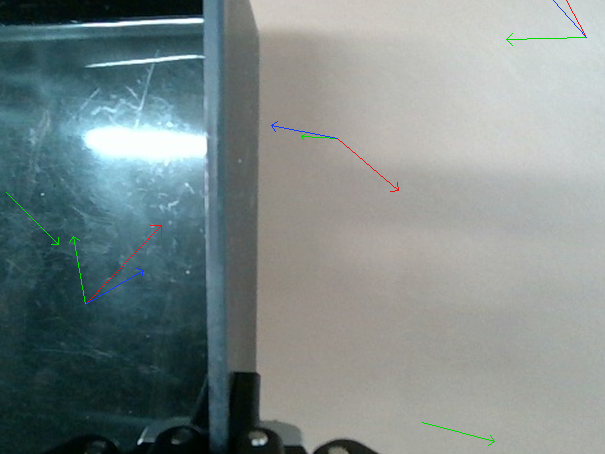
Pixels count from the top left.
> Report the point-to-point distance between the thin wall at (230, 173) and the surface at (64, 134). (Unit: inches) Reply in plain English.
roughly 5.1 inches
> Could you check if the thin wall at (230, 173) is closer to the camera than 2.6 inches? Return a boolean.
false
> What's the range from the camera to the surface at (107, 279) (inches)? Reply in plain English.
Approximately 8.6 inches.
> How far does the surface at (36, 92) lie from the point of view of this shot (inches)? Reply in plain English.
The surface at (36, 92) sits about 8.3 inches away.
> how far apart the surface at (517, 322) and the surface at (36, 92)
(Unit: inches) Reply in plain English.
Roughly 10.9 inches.
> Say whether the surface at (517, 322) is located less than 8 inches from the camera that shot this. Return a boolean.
false
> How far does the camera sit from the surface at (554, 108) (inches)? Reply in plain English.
It's 10.2 inches away.
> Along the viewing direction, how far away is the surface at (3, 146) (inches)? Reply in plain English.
Roughly 8.4 inches.
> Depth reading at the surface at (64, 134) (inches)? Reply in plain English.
Close to 8.3 inches.
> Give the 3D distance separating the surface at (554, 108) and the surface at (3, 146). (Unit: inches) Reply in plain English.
It's about 10.6 inches.
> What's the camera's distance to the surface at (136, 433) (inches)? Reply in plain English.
Roughly 8.8 inches from the viewpoint.
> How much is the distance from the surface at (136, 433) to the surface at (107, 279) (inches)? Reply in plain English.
Looks like 2.9 inches.
